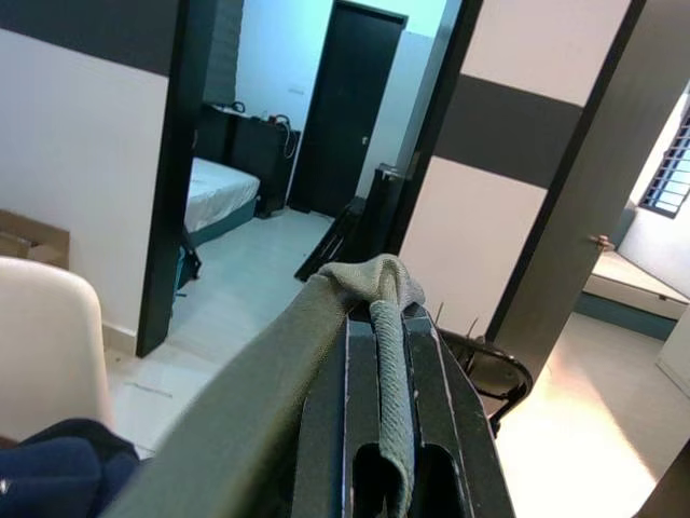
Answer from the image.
Of point (521, 390) and point (472, 425), nearest the camera position is point (472, 425).
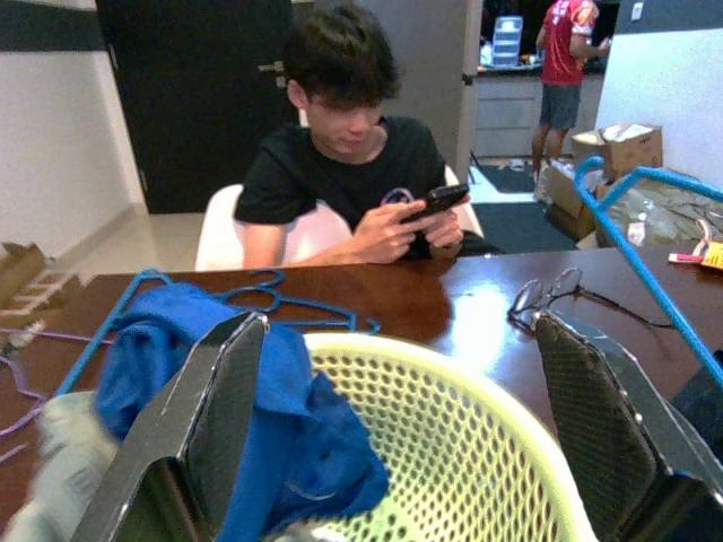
Of point (406, 394) and point (392, 195), nearest the camera position is point (406, 394).
